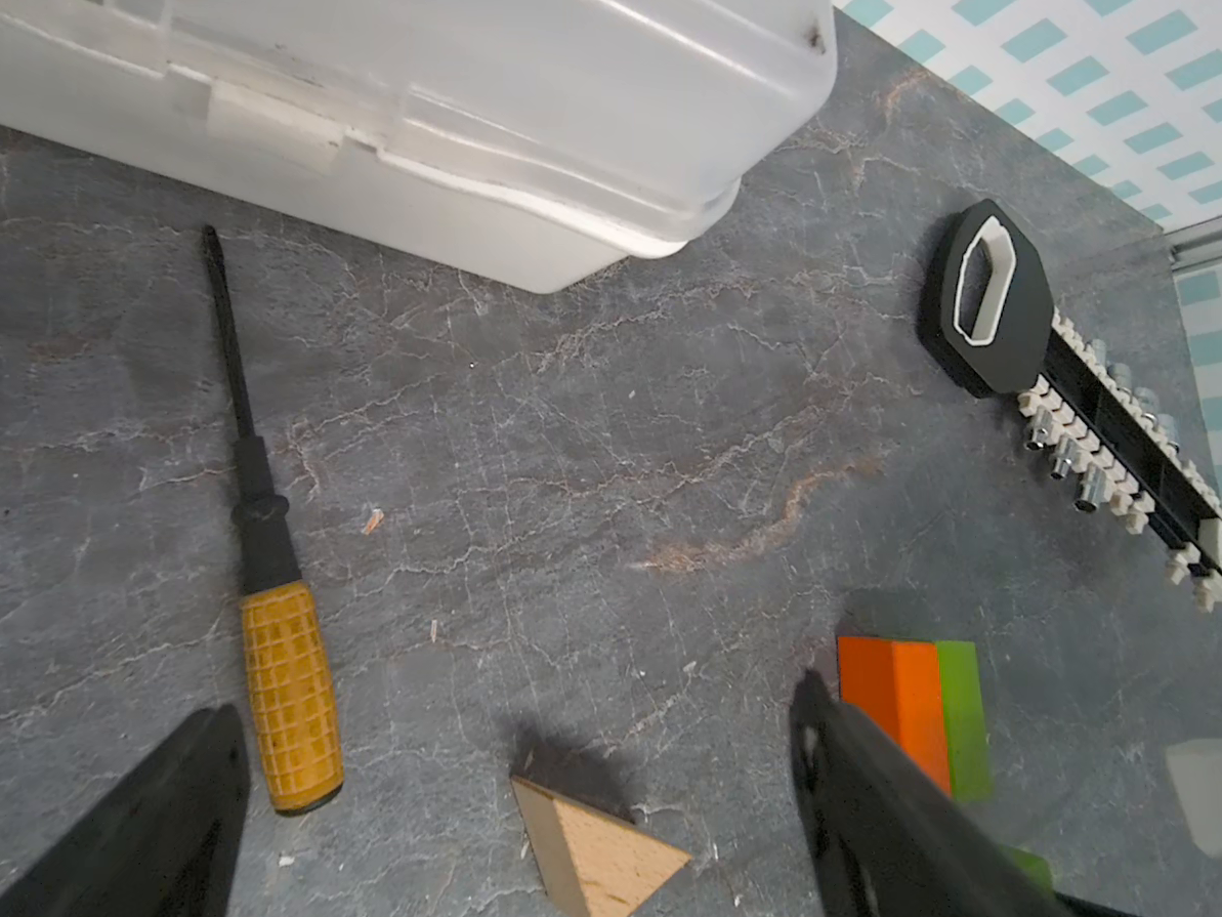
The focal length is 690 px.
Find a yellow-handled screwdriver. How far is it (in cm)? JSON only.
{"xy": [280, 682], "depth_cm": 18.4}
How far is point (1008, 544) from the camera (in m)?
0.403
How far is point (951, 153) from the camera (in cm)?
47.4
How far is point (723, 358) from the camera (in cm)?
32.3
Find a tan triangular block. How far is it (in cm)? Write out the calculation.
Position in the image: (593, 842)
Edges: (554, 904), (605, 812)
Apparent size = sqrt((605 - 554)**2 + (904 - 812)**2) = 105 px
Physical size ~ 3.4 cm
Depth = focal length * physical size / apparent size = 690 * 3.4 / 105 = 22.3 cm
